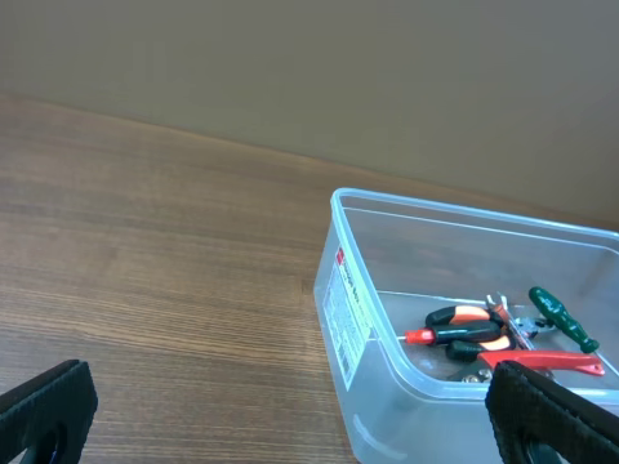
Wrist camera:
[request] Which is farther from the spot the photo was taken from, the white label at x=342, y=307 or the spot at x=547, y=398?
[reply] The white label at x=342, y=307, I'd say.
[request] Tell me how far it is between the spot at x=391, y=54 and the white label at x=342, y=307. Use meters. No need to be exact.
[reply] About 0.39 m, straight-line.
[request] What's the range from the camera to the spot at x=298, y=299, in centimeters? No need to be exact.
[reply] Close to 36 cm.
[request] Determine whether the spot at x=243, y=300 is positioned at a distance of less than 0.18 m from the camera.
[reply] Nope.
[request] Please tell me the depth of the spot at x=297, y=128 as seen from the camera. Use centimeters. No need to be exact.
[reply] Estimated at 59 cm.
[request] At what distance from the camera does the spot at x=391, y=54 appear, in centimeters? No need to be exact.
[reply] About 55 cm from the camera.
